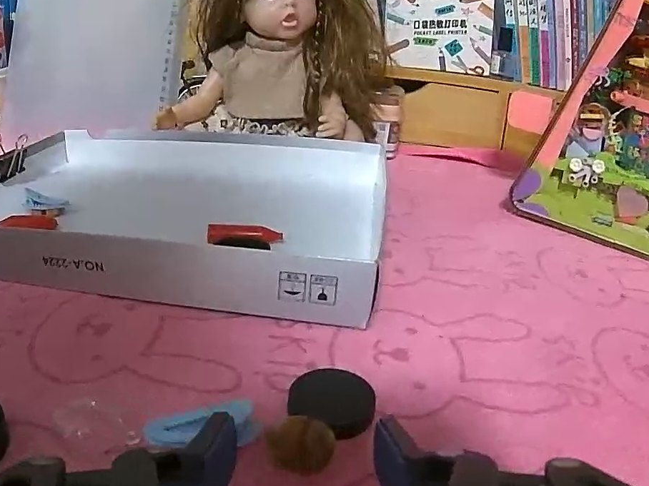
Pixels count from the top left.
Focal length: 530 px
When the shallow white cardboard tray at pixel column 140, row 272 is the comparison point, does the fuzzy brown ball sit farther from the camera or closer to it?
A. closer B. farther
A

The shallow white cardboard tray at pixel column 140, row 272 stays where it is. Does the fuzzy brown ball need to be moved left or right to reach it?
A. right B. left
B

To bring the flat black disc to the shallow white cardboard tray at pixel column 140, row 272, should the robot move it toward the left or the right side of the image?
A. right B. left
B

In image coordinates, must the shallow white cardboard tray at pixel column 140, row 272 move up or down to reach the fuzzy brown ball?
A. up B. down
B

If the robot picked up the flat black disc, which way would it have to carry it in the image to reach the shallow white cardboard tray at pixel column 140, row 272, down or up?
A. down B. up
B

